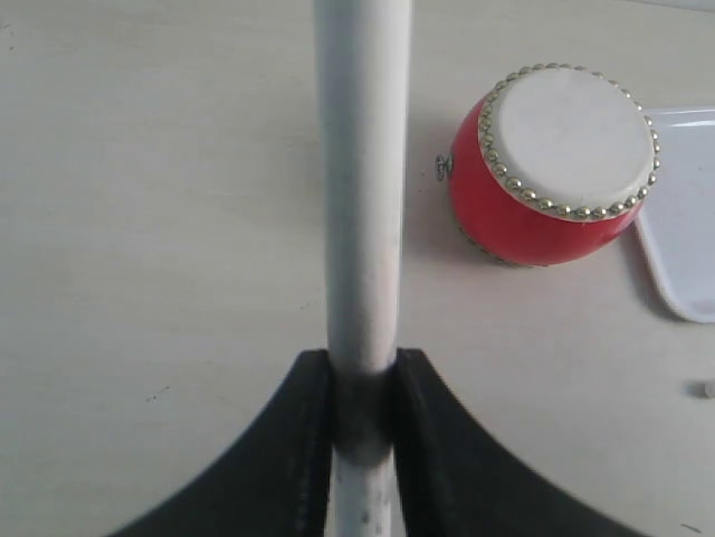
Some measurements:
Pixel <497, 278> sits 17.2 in from the camera.
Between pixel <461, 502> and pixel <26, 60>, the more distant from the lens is pixel <26, 60>.
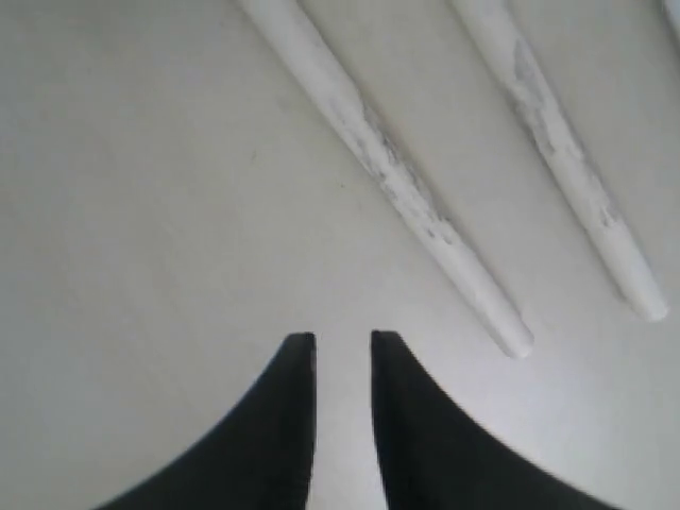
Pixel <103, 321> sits 7.3 in from the camera.
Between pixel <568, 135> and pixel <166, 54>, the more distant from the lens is pixel <568, 135>.
